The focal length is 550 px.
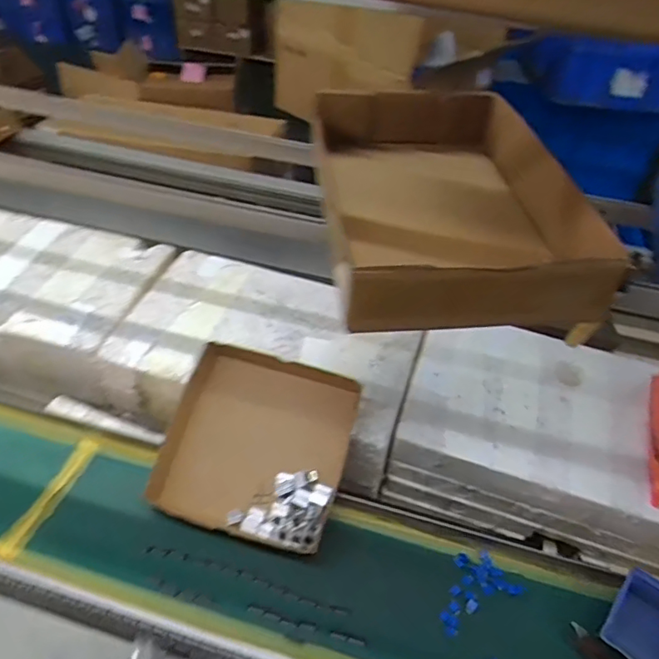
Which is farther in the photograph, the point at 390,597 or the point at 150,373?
the point at 150,373

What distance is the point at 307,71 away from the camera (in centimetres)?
176.3

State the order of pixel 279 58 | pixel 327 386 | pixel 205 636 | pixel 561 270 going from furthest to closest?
1. pixel 279 58
2. pixel 327 386
3. pixel 205 636
4. pixel 561 270

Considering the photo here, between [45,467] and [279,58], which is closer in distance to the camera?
[45,467]

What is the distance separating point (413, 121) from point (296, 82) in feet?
3.87

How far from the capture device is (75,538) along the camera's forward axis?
674 mm

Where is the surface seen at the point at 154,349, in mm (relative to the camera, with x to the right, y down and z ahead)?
(-267, 31, 832)

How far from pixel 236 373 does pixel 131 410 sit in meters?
0.24

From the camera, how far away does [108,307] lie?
2.950ft

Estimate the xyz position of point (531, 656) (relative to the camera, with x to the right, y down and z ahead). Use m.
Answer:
(0.224, 0.364, 0.607)

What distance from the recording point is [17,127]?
152.3 centimetres

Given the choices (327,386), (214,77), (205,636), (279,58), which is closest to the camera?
(205,636)

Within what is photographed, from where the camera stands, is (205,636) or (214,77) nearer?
(205,636)

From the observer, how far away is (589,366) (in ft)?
2.79

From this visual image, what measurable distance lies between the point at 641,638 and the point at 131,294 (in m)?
0.85

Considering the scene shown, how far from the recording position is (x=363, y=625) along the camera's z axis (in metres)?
0.61

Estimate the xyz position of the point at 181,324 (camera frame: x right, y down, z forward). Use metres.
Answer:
(-0.238, -0.007, 0.880)

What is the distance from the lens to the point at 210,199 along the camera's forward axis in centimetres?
146.7

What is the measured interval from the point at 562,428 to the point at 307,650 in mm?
453

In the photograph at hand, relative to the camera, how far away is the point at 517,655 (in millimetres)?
607

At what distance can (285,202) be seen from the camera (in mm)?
1366

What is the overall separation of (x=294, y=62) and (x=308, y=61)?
62mm

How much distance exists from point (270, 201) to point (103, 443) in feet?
2.67
